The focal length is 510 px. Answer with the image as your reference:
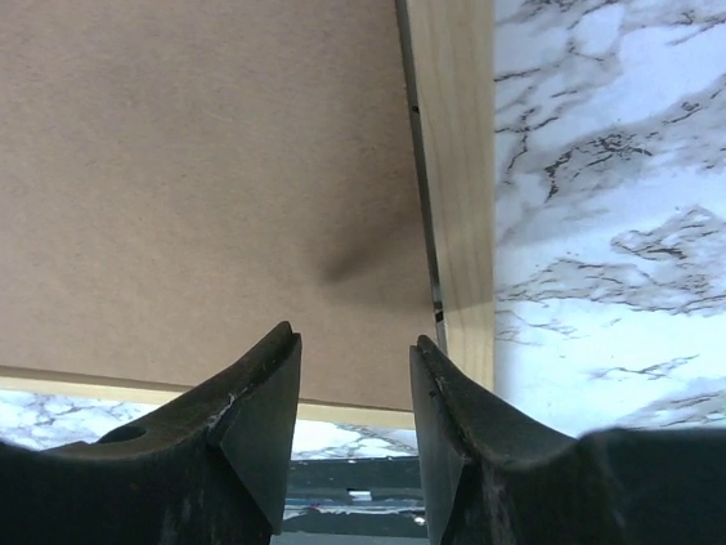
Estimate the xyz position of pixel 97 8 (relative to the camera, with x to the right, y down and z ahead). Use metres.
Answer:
(-0.064, -0.064, 0.123)

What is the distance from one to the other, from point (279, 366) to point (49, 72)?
0.102 meters

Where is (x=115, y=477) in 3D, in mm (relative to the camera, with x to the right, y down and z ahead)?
(-23, 19, 47)

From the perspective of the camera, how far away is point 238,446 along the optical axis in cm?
8.8

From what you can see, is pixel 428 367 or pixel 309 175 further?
pixel 309 175

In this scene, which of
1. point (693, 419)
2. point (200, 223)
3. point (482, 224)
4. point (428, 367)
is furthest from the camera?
point (693, 419)

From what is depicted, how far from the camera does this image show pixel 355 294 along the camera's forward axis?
18.1 centimetres

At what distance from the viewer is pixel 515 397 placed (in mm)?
211

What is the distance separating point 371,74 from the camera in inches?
4.77

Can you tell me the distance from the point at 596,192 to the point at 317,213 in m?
0.080

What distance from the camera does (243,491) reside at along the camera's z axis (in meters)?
0.092

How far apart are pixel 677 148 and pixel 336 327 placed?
0.128m

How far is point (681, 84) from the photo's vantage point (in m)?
0.109

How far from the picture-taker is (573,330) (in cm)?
17.4

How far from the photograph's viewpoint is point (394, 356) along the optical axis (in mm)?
203

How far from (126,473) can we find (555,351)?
0.164m

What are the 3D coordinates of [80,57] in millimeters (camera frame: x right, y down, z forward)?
(-74, -56, 133)

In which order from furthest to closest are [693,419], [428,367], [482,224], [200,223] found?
[693,419] > [200,223] > [482,224] > [428,367]

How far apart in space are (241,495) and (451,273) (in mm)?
94

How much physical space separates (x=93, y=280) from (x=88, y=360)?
76 millimetres

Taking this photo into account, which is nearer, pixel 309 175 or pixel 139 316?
pixel 309 175

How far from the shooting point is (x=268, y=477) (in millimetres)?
113

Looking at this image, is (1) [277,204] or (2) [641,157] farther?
(1) [277,204]
